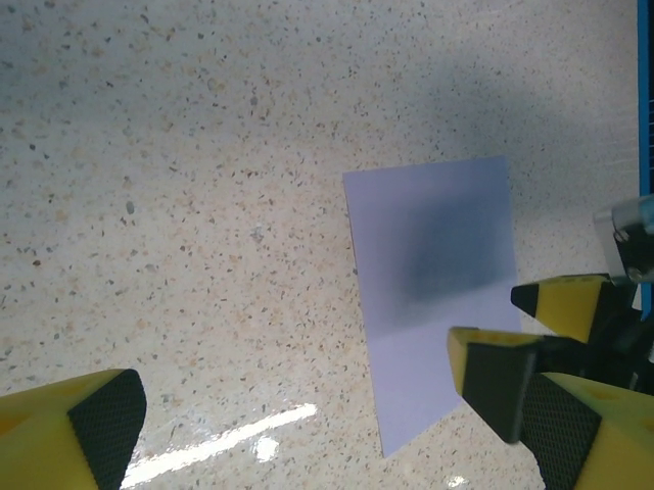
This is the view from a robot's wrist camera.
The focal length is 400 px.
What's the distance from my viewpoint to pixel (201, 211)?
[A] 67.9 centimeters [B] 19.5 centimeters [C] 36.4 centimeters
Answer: [B]
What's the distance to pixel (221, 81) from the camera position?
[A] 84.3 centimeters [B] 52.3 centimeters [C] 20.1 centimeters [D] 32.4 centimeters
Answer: [C]
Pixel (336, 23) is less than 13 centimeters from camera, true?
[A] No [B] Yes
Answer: [A]
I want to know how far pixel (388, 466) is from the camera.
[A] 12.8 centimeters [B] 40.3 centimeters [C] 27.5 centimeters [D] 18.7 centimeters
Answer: [C]
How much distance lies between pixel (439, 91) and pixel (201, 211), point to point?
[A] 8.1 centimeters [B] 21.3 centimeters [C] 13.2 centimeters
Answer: [B]
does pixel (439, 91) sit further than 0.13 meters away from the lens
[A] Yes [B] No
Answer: [A]
